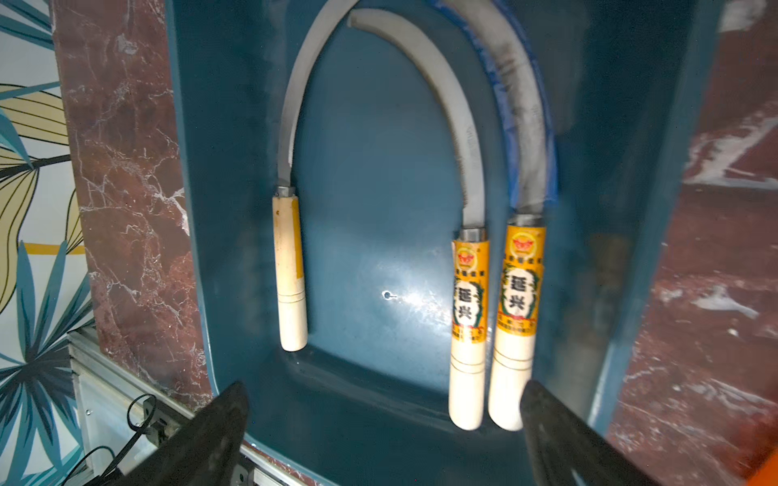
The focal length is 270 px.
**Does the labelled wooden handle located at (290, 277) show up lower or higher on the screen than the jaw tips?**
The labelled wooden handle located at (290, 277) is higher in the picture.

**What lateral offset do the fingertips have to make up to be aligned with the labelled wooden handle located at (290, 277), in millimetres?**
Maybe 79 mm to the left.

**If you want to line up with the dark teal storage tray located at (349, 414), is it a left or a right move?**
That's left.

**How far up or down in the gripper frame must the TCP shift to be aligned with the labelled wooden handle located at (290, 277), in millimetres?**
The gripper should go 41 mm down.

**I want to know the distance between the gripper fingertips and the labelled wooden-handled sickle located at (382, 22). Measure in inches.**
7.8 in, roughly.

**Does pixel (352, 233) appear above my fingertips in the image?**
Yes.

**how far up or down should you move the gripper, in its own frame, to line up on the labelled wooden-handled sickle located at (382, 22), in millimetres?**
Move the gripper 126 mm up.

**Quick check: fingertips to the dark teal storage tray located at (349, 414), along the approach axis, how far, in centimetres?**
Approx. 8.1 cm.

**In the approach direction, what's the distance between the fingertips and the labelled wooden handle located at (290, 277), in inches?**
Roughly 5.0 in ahead of the tips.

